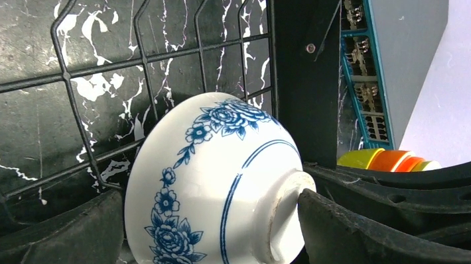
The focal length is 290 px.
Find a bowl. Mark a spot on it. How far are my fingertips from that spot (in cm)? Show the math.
Where the fingertips would meet: pixel (211, 194), depth ≈ 14.9 cm
Bowl: pixel (218, 180), depth ≈ 12.2 cm
Ahead = object depth - fingertip depth = 12.2 - 14.9 = -2.7 cm
Right of the fingertips ≈ 0.3 cm
Down from the fingertips ≈ -0.9 cm
Distance = sqrt(ahead^2 + right^2 + down^2) = sqrt((-2.7)^2 + 0.3^2 + (-0.9)^2) = 2.9 cm
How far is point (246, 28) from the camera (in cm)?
21.1
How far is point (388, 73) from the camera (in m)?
0.329
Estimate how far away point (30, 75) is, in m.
0.122
